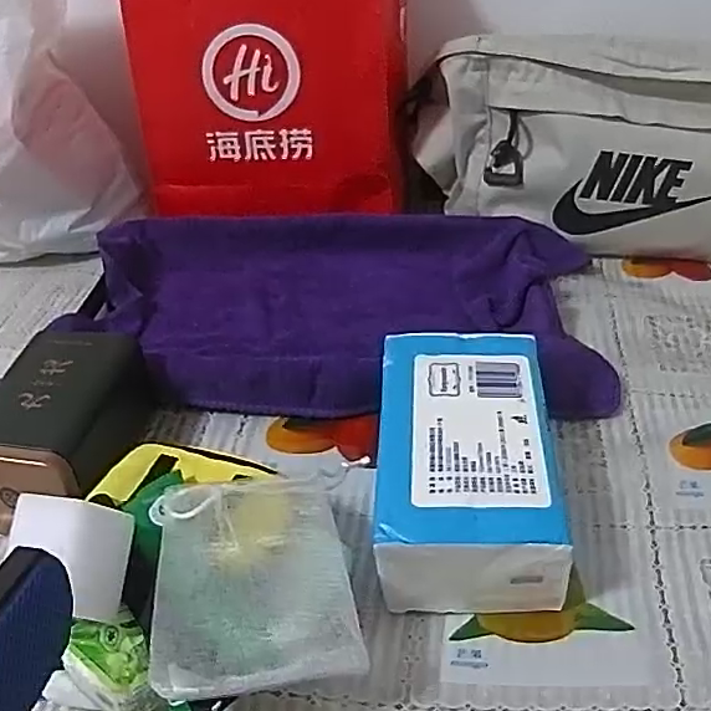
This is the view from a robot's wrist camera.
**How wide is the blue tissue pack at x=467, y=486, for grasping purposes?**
It's about 86 mm across.

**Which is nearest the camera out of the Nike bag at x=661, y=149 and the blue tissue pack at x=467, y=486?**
The blue tissue pack is the nearer one.

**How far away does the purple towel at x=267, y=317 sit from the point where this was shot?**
573 mm or so.

